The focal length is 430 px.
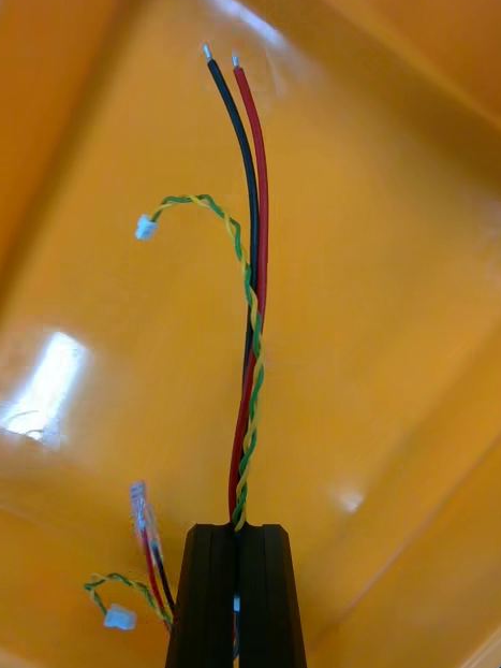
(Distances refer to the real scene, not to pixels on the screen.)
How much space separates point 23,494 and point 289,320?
179mm

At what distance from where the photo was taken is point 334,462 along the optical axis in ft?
0.762

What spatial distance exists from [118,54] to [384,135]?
12.1 cm

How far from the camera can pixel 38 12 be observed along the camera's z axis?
0.465ft

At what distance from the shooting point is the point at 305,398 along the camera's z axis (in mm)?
222

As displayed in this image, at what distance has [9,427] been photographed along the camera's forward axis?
224mm

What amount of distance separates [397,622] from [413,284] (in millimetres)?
182

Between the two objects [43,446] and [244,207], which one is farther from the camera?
[43,446]

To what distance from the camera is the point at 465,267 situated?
204 millimetres

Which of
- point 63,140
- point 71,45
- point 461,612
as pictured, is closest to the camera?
point 71,45

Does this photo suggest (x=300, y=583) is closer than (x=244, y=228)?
No

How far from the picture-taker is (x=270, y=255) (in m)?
0.201

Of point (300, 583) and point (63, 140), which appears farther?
point (300, 583)

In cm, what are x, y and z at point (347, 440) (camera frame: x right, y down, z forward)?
(5.2, 5.7, 22.9)

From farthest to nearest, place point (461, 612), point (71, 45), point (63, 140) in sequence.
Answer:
point (461, 612), point (63, 140), point (71, 45)

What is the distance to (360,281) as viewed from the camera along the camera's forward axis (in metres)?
0.206

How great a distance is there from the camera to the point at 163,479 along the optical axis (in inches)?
9.21

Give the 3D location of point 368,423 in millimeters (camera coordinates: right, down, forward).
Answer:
(62, 47, 226)

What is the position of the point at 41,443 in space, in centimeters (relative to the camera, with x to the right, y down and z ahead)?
(-11.4, 5.9, 22.7)

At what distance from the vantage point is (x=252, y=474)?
234 mm

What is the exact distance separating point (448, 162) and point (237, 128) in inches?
3.80

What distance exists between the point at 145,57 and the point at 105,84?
0.068ft

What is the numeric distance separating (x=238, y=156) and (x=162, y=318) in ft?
0.276
